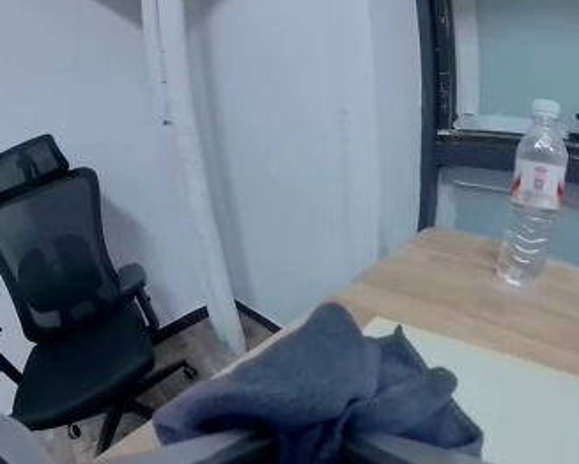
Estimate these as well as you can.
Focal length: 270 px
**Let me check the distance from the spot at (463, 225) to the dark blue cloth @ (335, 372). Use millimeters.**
914 mm.

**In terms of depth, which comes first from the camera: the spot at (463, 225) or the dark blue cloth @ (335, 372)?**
The dark blue cloth @ (335, 372).

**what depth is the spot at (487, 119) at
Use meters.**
0.675 m.

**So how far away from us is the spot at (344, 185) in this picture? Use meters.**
0.734 m.

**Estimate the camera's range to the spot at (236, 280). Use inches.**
59.1 in.

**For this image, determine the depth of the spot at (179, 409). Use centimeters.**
9.3 cm.

